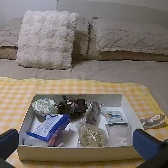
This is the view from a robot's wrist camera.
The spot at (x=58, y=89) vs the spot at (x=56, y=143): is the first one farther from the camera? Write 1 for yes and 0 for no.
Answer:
1
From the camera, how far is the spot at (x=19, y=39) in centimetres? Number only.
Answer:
104.1
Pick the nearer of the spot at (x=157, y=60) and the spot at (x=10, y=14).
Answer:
spot at (x=157, y=60)
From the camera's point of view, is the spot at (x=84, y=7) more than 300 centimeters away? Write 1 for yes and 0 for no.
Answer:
0
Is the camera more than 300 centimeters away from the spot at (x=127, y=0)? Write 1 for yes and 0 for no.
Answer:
0
